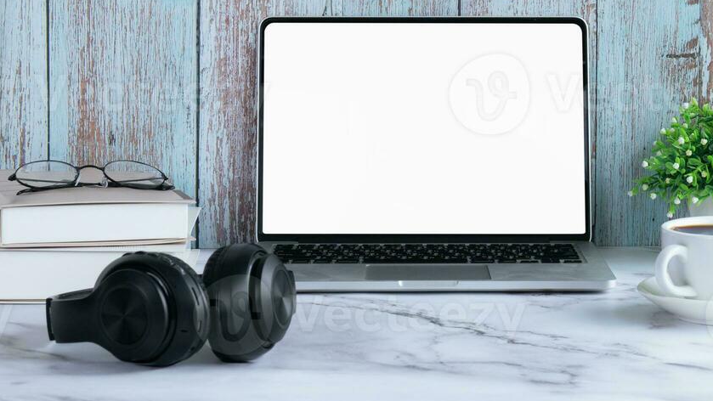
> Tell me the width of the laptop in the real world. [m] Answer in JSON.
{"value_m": 0.32}
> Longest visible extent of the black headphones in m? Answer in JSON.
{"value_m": 0.17}
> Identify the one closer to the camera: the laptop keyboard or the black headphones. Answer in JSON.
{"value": "black headphones"}
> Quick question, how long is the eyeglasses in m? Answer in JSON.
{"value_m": 0.15}
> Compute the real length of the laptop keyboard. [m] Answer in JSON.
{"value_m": 0.28}
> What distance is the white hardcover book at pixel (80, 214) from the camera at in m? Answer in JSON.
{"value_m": 1.14}
